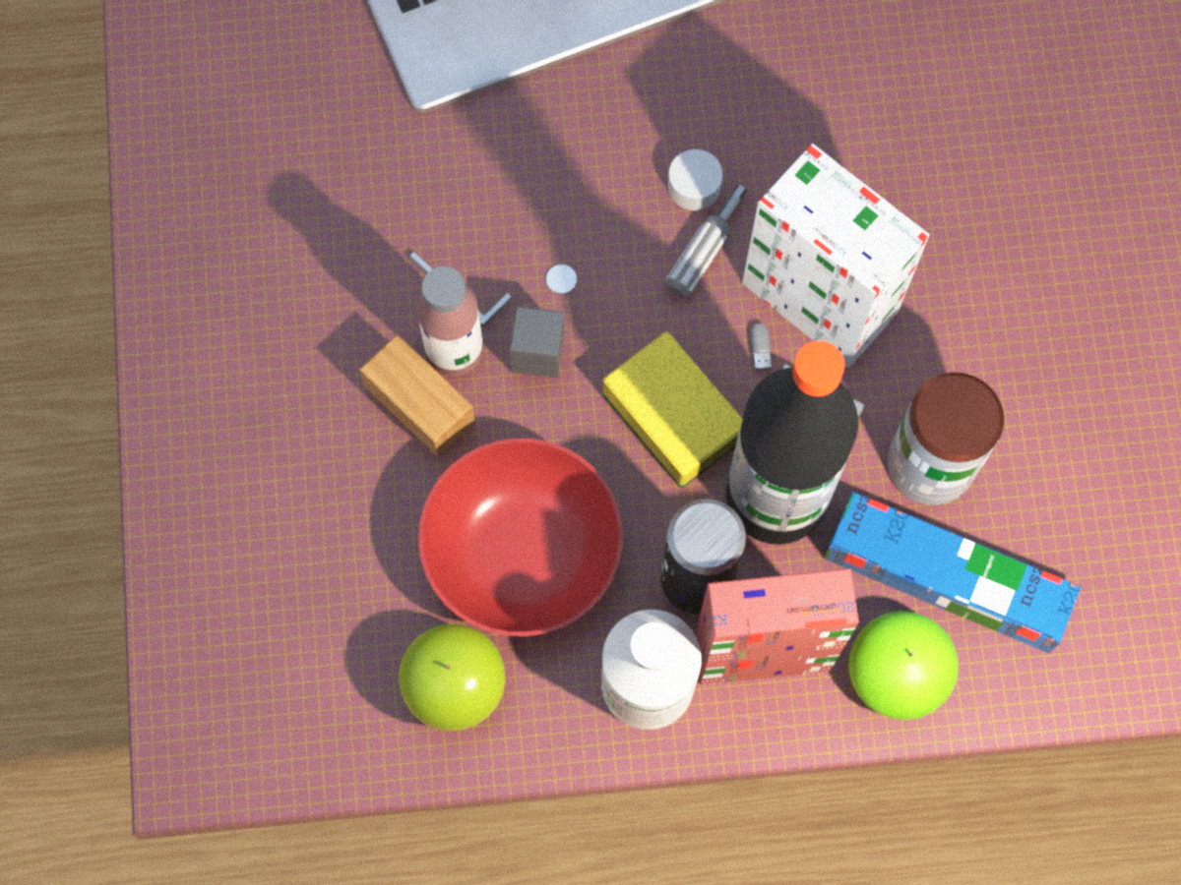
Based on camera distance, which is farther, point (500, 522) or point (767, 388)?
point (500, 522)

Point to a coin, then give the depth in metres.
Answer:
(561, 278), 1.632 metres

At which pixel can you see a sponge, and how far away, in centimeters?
[673, 409], 156.5 centimeters

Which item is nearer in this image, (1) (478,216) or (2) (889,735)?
(2) (889,735)

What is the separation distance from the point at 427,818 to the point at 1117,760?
0.696m

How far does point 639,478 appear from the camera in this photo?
1588mm

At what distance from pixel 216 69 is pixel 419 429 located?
1.169ft

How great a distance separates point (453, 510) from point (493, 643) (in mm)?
102

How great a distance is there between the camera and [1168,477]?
62.60 inches

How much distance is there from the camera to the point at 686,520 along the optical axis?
144.1 cm

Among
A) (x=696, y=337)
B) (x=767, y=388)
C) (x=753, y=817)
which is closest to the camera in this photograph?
(x=767, y=388)

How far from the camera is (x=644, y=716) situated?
4.858ft

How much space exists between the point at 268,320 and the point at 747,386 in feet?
1.211

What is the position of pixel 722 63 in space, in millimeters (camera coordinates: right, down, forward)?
(105, -301, 1688)

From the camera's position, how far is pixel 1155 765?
7.017 feet

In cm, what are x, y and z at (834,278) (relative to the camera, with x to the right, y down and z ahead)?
(17.1, -11.5, 149.4)

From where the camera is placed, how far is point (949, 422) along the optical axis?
147.4 centimetres

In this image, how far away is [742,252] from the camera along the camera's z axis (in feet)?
5.385

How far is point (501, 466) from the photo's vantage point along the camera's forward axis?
156.5 centimetres
